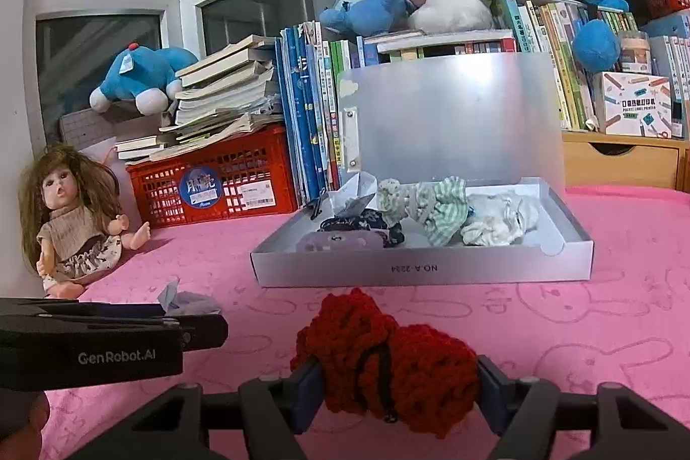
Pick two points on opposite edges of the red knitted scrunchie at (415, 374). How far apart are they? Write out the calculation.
Real size ≈ 3.7 cm
Edges: (363, 412), (407, 326)
Size in pixels = sqrt((407 - 363)^2 + (412 - 326)^2) = 97 px
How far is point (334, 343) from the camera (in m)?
0.14
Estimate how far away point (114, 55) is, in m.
0.54
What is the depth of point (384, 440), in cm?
17.3
